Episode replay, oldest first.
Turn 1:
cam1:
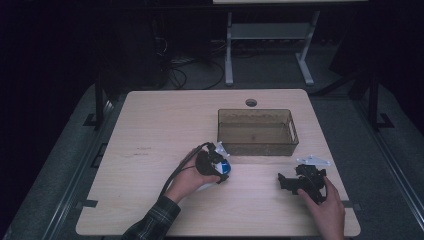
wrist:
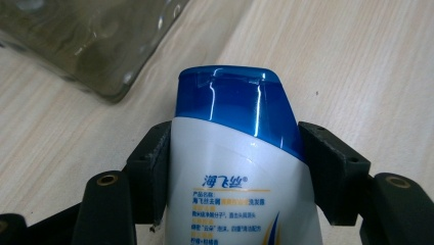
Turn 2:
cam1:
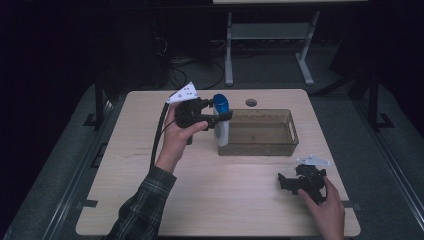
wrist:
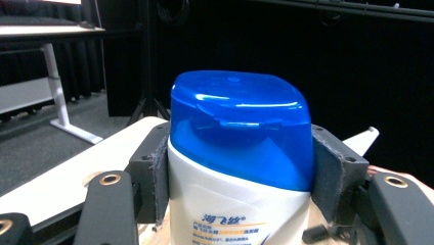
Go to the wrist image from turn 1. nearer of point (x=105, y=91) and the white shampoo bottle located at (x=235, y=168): The white shampoo bottle located at (x=235, y=168).
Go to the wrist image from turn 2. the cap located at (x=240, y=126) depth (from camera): 6.7 cm.
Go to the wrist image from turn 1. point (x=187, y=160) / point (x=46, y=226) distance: 4.2 cm.
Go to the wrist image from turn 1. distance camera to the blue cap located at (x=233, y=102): 7.5 cm.
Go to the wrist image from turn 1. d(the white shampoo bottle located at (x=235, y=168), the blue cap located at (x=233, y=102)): 2.2 cm.
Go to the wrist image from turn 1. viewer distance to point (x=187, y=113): 7.8 cm.
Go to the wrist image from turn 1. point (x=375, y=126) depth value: 11.5 cm.
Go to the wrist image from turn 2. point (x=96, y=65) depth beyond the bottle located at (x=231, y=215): 202.7 cm.
